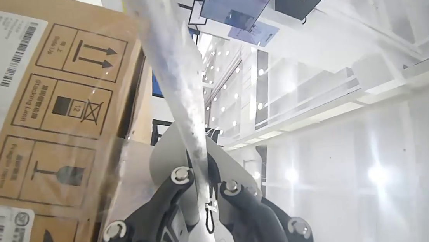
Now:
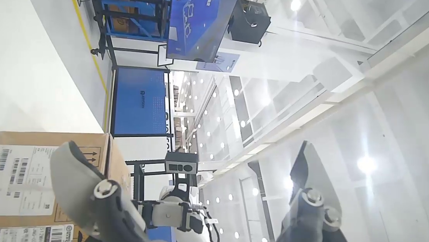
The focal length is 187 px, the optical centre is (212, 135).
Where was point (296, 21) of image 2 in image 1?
[348, 4]
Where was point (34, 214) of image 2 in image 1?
out of view
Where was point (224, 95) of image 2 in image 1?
[247, 73]
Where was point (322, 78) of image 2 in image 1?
[360, 74]
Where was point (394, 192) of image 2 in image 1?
[398, 208]
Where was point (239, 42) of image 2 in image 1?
[282, 15]
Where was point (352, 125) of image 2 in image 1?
[375, 132]
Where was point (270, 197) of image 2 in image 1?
[269, 184]
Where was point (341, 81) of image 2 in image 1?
[378, 83]
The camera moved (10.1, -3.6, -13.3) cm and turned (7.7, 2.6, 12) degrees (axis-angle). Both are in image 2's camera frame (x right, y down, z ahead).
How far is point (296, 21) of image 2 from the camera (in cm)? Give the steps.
Match in image 1: (348, 4)
Lens distortion: too large to triangulate
Depth ≈ 430.8 cm
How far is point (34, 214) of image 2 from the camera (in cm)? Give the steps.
Match in image 1: out of view, so can't triangulate
Depth ≈ 21.2 cm
